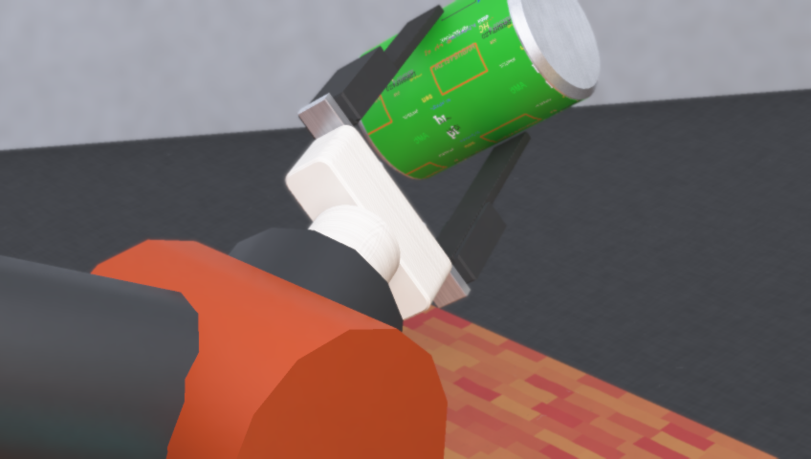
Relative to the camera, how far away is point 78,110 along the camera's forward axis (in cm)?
313.8

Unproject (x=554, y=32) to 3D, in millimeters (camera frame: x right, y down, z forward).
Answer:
(72, -96, 835)

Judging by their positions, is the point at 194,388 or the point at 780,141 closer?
the point at 194,388

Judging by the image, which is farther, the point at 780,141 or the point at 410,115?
the point at 780,141

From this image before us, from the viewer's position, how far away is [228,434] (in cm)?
56.4

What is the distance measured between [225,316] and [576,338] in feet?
5.957

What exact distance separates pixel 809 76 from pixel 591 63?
2297 millimetres

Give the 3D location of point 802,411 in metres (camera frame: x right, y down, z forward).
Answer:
(0.504, 0.231, 2.171)

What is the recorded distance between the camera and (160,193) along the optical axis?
115.83 inches

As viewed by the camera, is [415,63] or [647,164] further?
[647,164]

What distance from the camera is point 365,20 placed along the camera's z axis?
9.965ft

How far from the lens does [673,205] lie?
8.905 ft

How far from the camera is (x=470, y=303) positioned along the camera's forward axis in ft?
8.200

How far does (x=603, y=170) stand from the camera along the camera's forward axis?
285.0cm

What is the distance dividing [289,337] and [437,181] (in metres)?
2.302

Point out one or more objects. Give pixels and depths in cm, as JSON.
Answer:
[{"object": "can", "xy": [481, 81], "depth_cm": 83.1}]

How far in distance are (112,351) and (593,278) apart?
1993mm

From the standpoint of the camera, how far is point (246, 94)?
311.1 cm
